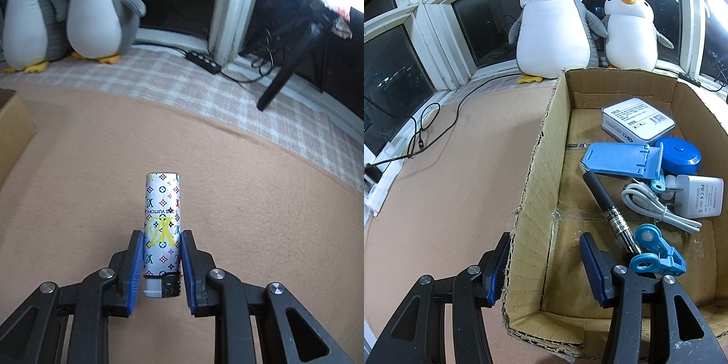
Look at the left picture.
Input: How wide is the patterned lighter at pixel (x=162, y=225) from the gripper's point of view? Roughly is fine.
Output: 0.02 m
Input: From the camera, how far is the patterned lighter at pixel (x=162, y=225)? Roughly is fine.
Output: 0.11 m
